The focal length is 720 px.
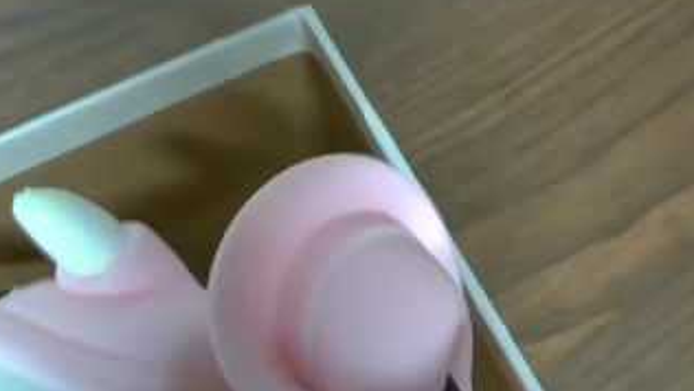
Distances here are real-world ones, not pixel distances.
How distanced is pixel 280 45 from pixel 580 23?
0.158 m

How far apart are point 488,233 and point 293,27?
0.379ft

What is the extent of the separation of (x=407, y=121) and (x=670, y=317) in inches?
4.33

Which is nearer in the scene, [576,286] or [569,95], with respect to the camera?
[576,286]

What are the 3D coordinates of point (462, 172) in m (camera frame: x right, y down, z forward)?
(0.041, -0.008, 0.251)

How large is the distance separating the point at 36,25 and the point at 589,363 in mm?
244

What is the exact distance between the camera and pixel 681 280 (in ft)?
0.758

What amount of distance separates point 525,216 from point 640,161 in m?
0.046

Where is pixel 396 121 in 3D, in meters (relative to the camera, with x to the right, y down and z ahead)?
(0.018, -0.027, 0.260)

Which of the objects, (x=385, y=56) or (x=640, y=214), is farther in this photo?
(x=385, y=56)

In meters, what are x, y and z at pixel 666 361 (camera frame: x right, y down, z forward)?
(0.100, 0.052, 0.222)

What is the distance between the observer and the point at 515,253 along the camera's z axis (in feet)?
0.782

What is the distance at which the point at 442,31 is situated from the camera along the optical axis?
0.896 feet

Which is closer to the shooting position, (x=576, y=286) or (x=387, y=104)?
(x=576, y=286)

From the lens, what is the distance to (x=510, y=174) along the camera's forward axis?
0.817ft

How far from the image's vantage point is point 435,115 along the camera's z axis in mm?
260

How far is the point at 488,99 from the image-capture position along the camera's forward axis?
0.856 feet

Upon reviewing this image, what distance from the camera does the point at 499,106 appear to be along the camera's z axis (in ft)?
0.851

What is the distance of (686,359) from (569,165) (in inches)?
2.87

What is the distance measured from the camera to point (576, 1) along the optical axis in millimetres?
275

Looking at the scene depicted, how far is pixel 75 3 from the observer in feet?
0.954
